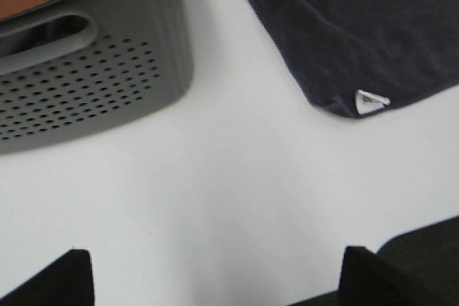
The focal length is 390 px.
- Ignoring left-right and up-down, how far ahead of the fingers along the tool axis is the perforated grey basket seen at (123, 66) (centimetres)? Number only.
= 18.6
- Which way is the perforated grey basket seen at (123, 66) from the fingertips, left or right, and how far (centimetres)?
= 6.3 to the left
